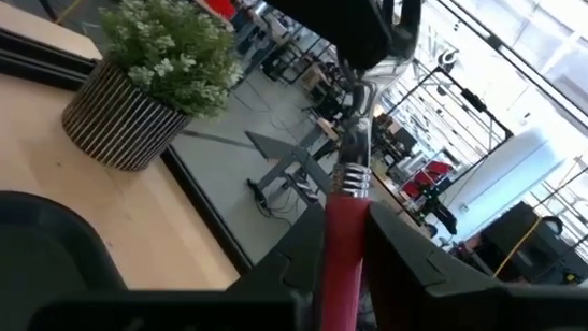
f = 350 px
Q: Depth estimate for the fork seen at (x=343, y=221), please. Use a full sentence.
A: The picture puts the fork seen at (x=343, y=221) at a depth of 9 cm.
Q: What is the depth value of pixel (x=496, y=180)? Use a full sentence.
A: The range from the camera to pixel (x=496, y=180) is 401 cm.
Q: Which one's further back, pixel (x=168, y=55) or pixel (x=413, y=102)? Use a full sentence.
A: Out of pixel (x=168, y=55) and pixel (x=413, y=102), the one further from the camera is pixel (x=413, y=102).
Q: How far from the camera would you say pixel (x=556, y=230) is? Use a full sentence.
A: Measured from the camera, pixel (x=556, y=230) is 250 cm away.
Q: Tell me if pixel (x=432, y=125) is nearer to the camera than 240 cm.
A: no
Q: How far from the camera would you say pixel (x=131, y=116) is? Use a full sentence.
A: Relative to the camera, pixel (x=131, y=116) sits at a depth of 41 cm.
Q: Give the depth of pixel (x=578, y=70) relative to the camera. Use a full sentence.
A: The z-distance from the camera to pixel (x=578, y=70) is 343 cm.
Q: how far away is the fork seen at (x=343, y=221) from pixel (x=578, y=70)
Use a full sentence.
A: Going straight from pixel (x=578, y=70) to the fork seen at (x=343, y=221) covers 457 cm.
